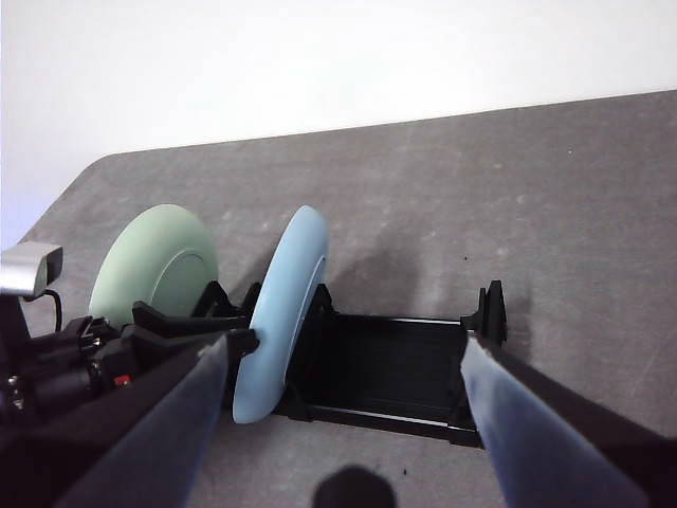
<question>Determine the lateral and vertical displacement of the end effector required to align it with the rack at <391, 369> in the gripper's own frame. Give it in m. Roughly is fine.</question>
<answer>right: 0.05 m / down: 0.21 m</answer>
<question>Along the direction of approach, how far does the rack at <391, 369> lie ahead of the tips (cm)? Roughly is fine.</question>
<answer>approx. 28 cm</answer>
